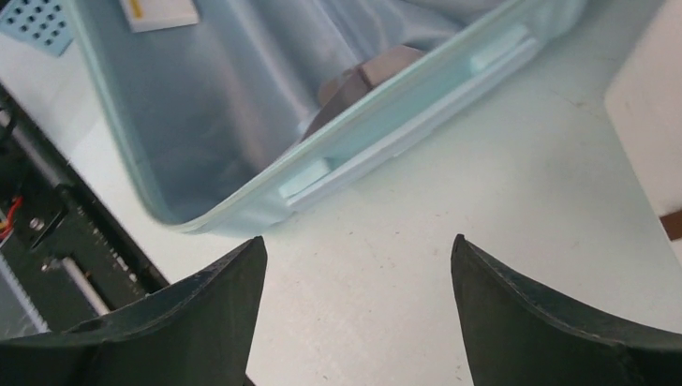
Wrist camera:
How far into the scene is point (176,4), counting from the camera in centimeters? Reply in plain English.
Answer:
I'd say 50.3 centimetres.
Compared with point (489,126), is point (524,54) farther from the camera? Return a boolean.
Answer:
False
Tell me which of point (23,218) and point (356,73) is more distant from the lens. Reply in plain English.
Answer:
Looks like point (23,218).
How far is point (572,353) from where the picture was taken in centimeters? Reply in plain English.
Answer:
Estimated at 6.1 centimetres.
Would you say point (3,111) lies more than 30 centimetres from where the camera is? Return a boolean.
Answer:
True
